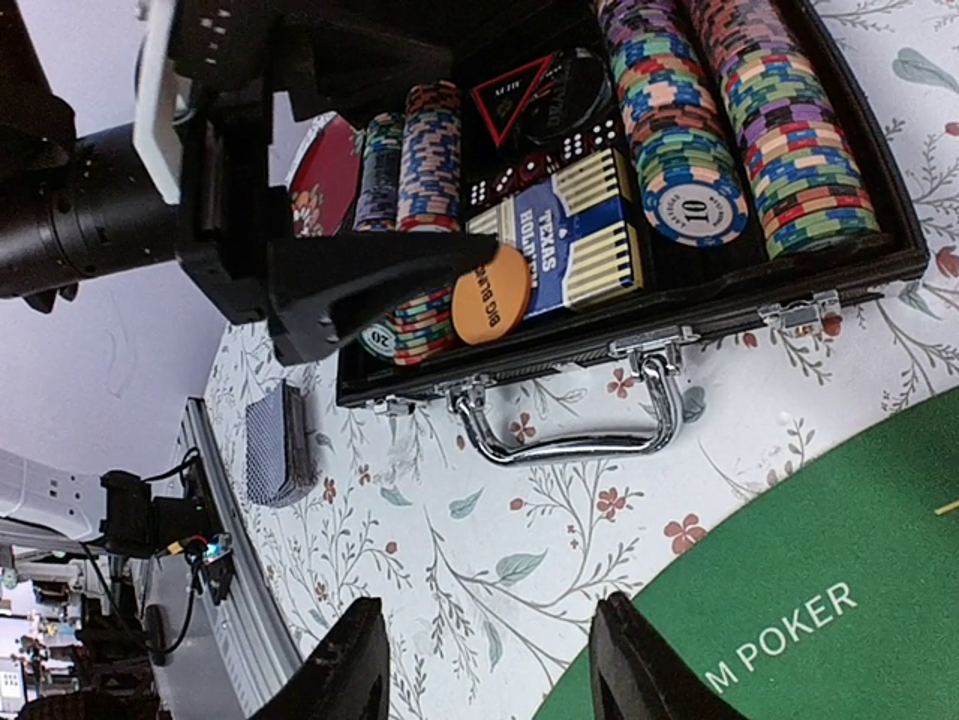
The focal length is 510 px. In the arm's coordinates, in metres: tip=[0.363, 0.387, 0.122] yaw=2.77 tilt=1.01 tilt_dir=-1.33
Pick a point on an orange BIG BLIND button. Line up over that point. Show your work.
Orange BIG BLIND button: at (490, 296)
Spot straight below the gripper: (687, 561)
Offset right in the picture ≈ -0.068 m
Offset up in the picture ≈ 0.119 m
Picture right, in the arm's axes = (cos(yaw), sin(yaw)) = (cos(2.77), sin(2.77)) = (-0.932, 0.363)
Picture up, in the arm's axes = (-sin(yaw), cos(yaw)) = (-0.363, -0.932)
Move = offset right × picture right + offset up × picture up = -0.068 × (-0.932, 0.363) + 0.119 × (-0.363, -0.932) = (0.020, -0.136) m
New position = tip + move = (0.363, 0.387) + (0.020, -0.136) = (0.383, 0.251) m
Distance to move = √(0.020² + (-0.136)²) = 0.137 m
Already lined up (within 0.02 m)? 0.137 ≥ 0.02, so no
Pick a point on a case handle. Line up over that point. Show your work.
Case handle: at (468, 401)
Spot straight below the gripper: (687, 561)
Offset right in the picture ≈ -0.087 m
Offset up in the picture ≈ 0.075 m
Picture right, in the arm's axes = (cos(yaw), sin(yaw)) = (cos(2.77), sin(2.77)) = (-0.932, 0.363)
Picture up, in the arm's axes = (-sin(yaw), cos(yaw)) = (-0.363, -0.932)
Move = offset right × picture right + offset up × picture up = -0.087 × (-0.932, 0.363) + 0.075 × (-0.363, -0.932) = (0.054, -0.101) m
New position = tip + move = (0.363, 0.387) + (0.054, -0.101) = (0.417, 0.286) m
Distance to move = √(0.054² + (-0.101)²) = 0.115 m
Already lined up (within 0.02 m)? 0.115 ≥ 0.02, so no
